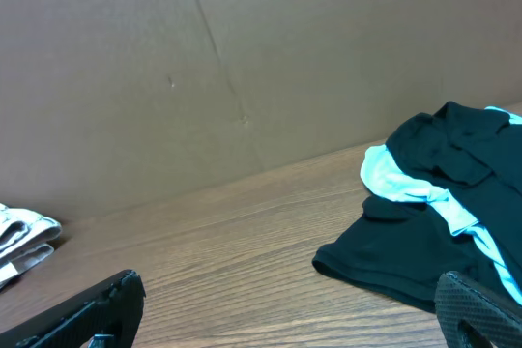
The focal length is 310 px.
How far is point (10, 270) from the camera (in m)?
0.546
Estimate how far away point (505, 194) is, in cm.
31.5
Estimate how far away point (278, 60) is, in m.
0.543
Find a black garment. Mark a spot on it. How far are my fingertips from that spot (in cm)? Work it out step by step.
Where the fingertips would meet: pixel (288, 287), depth: about 9.5 cm
Black garment: pixel (391, 255), depth: about 33.0 cm
Forward = object depth - fingertip depth = 33.0 - 9.5 = 23.5 cm
Right of the fingertips: about 10.9 cm
Down from the fingertips: about 5.3 cm
Distance = sqrt(forward^2 + right^2 + down^2) = sqrt(23.5^2 + 10.9^2 + 5.3^2) = 26.4 cm
